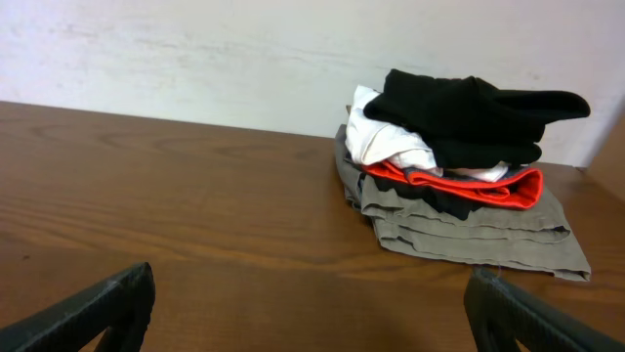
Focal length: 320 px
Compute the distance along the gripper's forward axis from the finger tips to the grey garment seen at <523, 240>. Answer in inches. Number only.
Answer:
8.9
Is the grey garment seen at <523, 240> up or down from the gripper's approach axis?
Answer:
down
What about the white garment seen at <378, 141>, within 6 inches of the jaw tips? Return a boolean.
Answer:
false
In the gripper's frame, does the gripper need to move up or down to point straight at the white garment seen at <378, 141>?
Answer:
down
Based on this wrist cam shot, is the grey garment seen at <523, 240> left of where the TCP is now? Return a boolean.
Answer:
false
